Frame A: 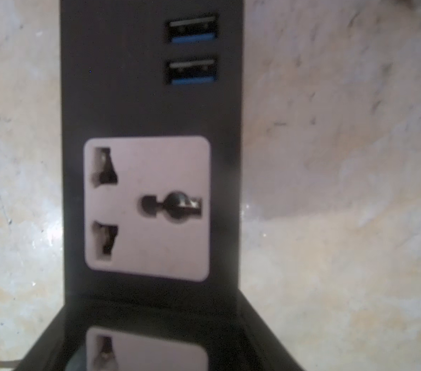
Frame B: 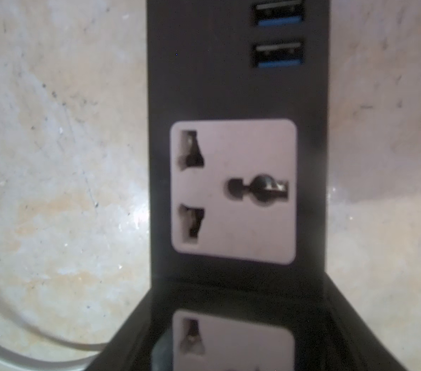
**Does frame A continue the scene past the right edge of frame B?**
yes

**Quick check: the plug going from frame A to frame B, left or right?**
right

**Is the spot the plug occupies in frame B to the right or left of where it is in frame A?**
right

